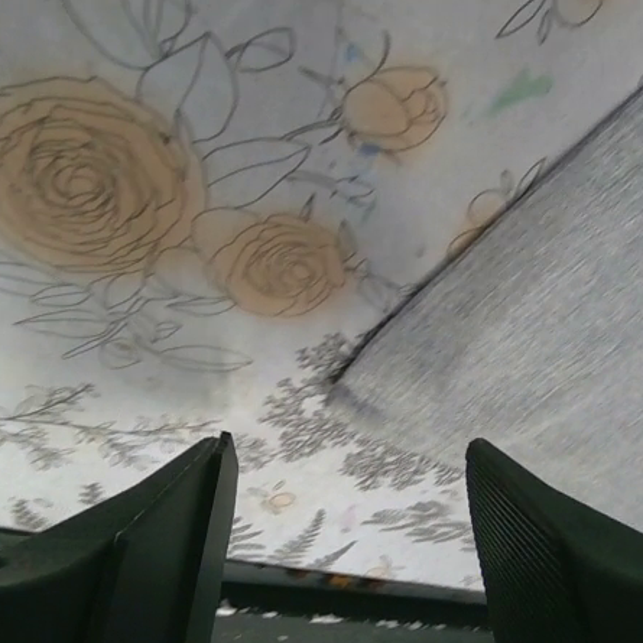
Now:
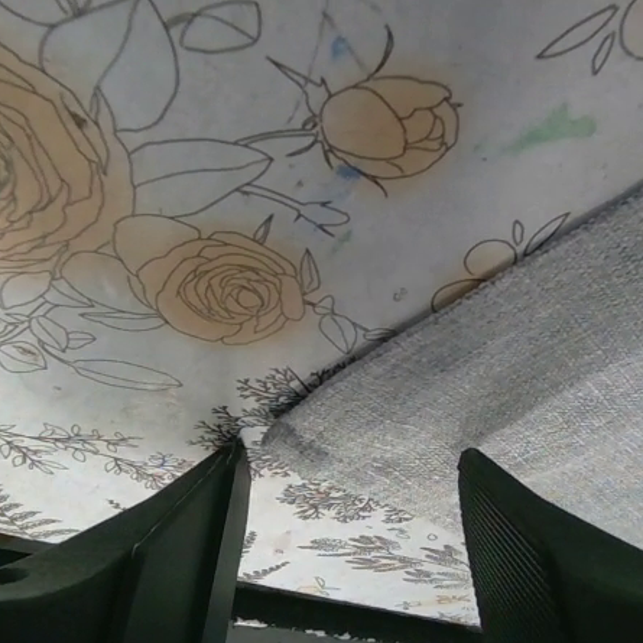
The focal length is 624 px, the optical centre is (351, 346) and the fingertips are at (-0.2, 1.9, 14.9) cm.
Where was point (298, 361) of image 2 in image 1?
[345, 325]
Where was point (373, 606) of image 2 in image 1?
[437, 584]
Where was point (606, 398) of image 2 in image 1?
[609, 324]
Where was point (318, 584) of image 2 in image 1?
[384, 564]
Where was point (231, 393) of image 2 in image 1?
[293, 365]
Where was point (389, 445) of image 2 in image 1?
[433, 399]
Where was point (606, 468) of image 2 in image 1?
[625, 398]
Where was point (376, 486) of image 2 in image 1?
[426, 443]
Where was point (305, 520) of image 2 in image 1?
[365, 492]
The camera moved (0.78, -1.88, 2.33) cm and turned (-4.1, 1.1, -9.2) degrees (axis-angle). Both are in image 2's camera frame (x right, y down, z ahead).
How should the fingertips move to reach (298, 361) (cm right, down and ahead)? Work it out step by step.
In image 1: (345, 325)
Lens distortion: small
Without the rotation = (345, 325) rotated by (4.1, -1.1, 9.2) degrees = (340, 279)
Parallax in y = 279 - 361 = -82 px
Pixels from centre = 279 - 346 = -67 px
Depth = (focal length · move down - pixels from centre · move ahead) / parallax = (624 · (-1.88) - (-67) · 2.33) / (-82) = (-1173.12 - (-156.11)) / (-82) = -1017.01 / (-82) = 12.4 cm
Right of the camera = (x - centre x) · depth / focal length = (298 - 351) · 12.4 / 624 = -1.1 cm
Down from the camera = (y - centre y) · depth / focal length = (361 - 346) · 12.4 / 624 = 0.3 cm
From the fingertips = (right, down, depth) - fingertips = (-1.1, 0.3, 12.4) - (-0.2, 1.9, 14.9) = (-0.9, -1.6, -2.5) cm
Is that point where the fingertips would close? no
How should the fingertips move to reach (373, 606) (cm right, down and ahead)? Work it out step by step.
In image 1: (437, 584)
Lens distortion: small
Without the rotation = (437, 584) rotated by (4.1, -1.1, 9.2) degrees = (388, 543)
Parallax in y = 543 - 606 = -63 px
Pixels from centre = 543 - 346 = 197 px
Depth = (focal length · move down - pixels from centre · move ahead) / parallax = (624 · (-1.88) - 197 · 2.33) / (-63) = (-1173.12 - 459.01) / (-63) = -1632.13 / (-63) = 25.9 cm
Right of the camera = (x - centre x) · depth / focal length = (373 - 351) · 25.9 / 624 = 0.9 cm
Down from the camera = (y - centre y) · depth / focal length = (606 - 346) · 25.9 / 624 = 10.8 cm
From the fingertips = (right, down, depth) - fingertips = (0.9, 10.8, 25.9) - (-0.2, 1.9, 14.9) = (1.1, 8.9, 11.0) cm
Is that point where the fingertips would close? no
